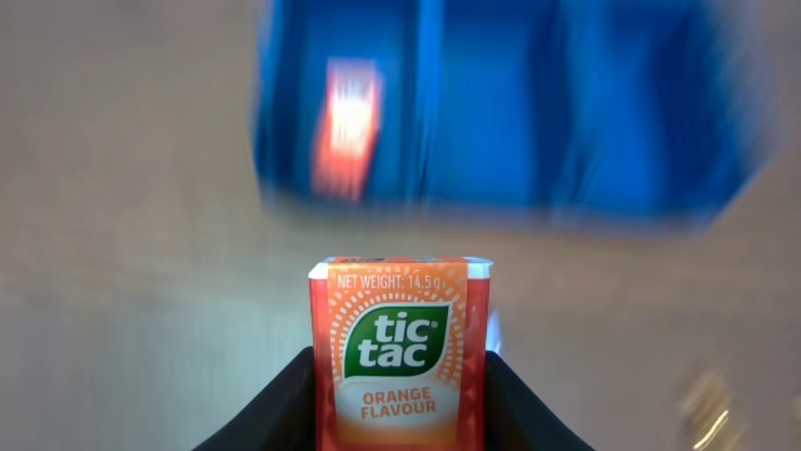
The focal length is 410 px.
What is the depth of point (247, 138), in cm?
30.6
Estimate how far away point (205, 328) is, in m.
0.27
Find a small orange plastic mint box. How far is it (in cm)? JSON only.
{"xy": [398, 307], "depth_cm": 7.5}
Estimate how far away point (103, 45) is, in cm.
31.8
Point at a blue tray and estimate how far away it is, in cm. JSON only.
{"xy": [560, 112], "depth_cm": 31.7}
